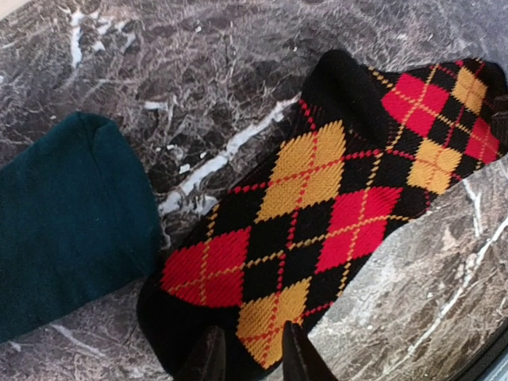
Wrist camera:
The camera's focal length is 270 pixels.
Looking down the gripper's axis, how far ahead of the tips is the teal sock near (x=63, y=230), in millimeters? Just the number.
27
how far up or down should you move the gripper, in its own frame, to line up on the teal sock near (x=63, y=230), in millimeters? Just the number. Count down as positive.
-25
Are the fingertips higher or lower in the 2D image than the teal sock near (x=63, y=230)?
lower
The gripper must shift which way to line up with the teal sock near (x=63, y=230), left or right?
left
